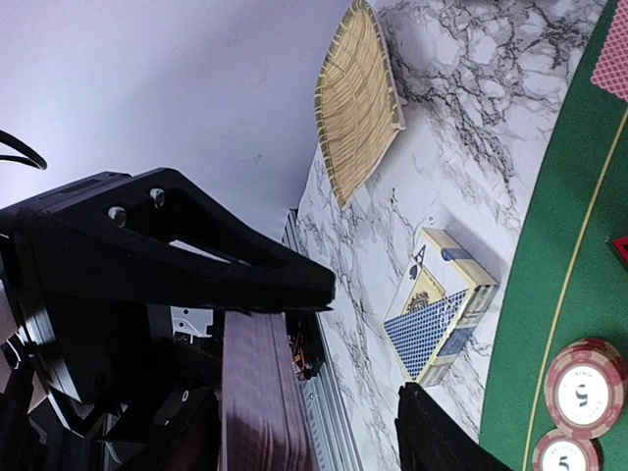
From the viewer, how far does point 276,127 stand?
0.538 m

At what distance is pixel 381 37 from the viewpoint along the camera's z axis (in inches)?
9.96

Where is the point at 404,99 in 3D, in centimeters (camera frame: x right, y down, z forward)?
(8.9, -12.0, 28.0)

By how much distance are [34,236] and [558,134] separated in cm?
21.1

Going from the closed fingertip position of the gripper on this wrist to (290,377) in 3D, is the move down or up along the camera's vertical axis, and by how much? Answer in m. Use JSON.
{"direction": "up", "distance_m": 0.023}

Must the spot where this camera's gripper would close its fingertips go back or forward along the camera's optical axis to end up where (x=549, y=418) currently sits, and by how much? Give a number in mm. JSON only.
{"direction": "forward", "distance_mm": 25}

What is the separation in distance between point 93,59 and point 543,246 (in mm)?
564

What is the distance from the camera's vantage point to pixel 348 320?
0.366 metres

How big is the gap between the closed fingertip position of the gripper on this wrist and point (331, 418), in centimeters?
34.3

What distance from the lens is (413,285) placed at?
222 millimetres

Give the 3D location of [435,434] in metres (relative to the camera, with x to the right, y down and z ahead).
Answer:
(0.030, 0.046, 0.064)

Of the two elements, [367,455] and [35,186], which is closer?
[367,455]

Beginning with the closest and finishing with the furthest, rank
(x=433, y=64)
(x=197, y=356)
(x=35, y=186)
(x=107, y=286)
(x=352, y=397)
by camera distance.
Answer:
(x=107, y=286), (x=197, y=356), (x=433, y=64), (x=352, y=397), (x=35, y=186)

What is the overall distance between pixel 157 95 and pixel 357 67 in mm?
303

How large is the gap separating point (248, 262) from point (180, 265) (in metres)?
0.030

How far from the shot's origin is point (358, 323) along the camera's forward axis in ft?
1.122

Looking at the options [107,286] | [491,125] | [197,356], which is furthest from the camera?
[491,125]

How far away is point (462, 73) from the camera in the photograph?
0.673 ft

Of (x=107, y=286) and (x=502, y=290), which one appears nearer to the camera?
(x=107, y=286)

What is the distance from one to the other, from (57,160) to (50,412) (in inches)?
154.65

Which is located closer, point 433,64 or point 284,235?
point 433,64

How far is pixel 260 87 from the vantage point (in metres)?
0.489

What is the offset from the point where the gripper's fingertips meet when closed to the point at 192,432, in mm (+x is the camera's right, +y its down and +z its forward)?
(-29, -3, -24)

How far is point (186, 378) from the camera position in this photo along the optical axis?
0.462 ft

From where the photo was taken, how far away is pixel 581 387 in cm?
9.7

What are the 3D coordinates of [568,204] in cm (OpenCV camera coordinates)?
(12.5, -1.4, 12.7)

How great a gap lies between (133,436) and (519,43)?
276mm
